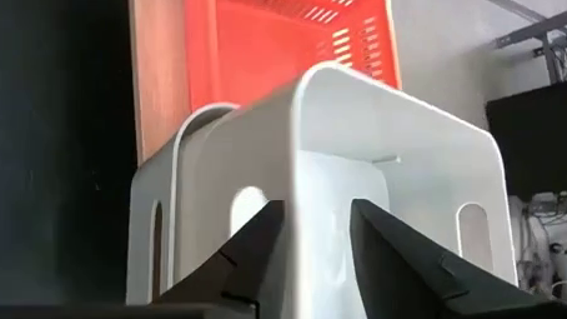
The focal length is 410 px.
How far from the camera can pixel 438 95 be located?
6.916ft

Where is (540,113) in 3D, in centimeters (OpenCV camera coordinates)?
(145.2, -26.1, 226.4)

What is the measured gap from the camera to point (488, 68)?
2.474m

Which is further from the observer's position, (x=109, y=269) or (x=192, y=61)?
(x=109, y=269)

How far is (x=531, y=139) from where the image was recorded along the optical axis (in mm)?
2298

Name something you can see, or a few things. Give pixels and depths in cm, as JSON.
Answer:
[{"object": "white basket", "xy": [355, 155], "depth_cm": 23.3}]

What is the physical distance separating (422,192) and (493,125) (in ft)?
8.239

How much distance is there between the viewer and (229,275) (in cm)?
6.7

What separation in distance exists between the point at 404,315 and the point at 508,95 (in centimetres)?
268.8

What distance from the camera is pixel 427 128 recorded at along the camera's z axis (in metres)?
0.204

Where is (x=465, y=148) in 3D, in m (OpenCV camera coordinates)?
(0.103, -0.006, 0.228)

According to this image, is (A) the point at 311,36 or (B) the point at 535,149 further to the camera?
(B) the point at 535,149

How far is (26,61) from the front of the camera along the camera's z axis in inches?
13.20

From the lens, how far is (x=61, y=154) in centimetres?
34.0

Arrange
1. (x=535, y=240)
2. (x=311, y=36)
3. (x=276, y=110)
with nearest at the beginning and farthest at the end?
(x=276, y=110)
(x=311, y=36)
(x=535, y=240)

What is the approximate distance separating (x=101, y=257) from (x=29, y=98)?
0.143 metres

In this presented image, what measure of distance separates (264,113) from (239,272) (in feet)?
0.218

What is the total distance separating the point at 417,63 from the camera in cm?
204.2
